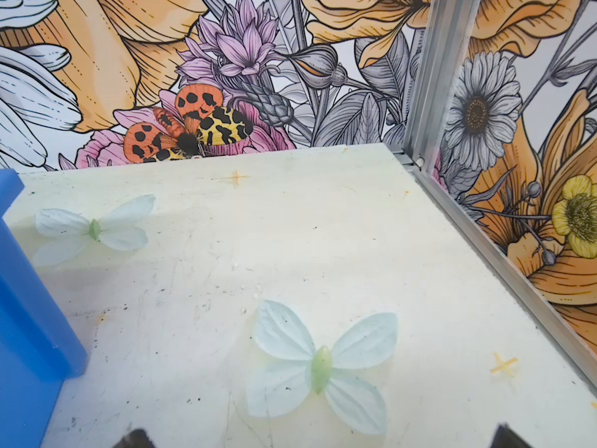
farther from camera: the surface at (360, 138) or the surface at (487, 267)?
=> Looks like the surface at (360, 138).
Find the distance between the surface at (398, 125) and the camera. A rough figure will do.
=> Looks like 0.50 metres.
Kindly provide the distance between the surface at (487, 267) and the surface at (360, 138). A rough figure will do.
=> Best guess: 0.27 metres.
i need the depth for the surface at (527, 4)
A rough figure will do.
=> 0.31 metres.
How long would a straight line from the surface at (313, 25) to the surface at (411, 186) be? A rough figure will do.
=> They're about 0.21 metres apart.
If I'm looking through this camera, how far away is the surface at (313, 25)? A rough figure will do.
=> Roughly 0.40 metres from the viewpoint.
